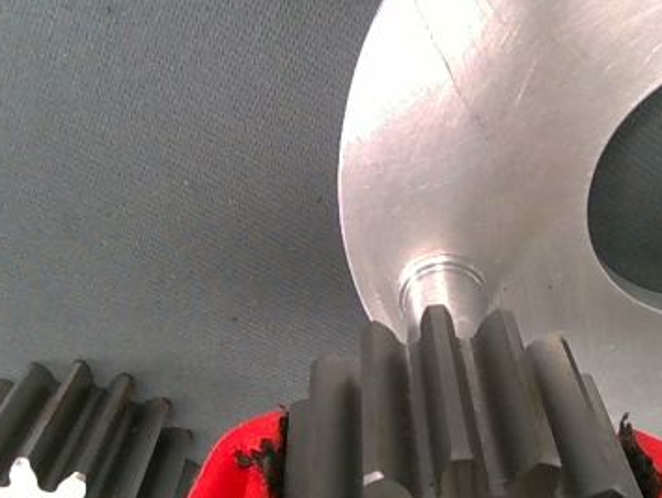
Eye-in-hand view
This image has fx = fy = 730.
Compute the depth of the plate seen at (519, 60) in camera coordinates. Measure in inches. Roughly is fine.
5 inches
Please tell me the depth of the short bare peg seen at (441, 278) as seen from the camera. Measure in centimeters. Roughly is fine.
13 centimeters
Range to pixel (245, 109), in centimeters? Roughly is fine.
13 centimeters
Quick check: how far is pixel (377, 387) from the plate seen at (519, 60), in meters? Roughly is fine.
0.06 meters
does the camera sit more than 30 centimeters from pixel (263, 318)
No
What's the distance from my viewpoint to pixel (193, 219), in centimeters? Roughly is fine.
14 centimeters
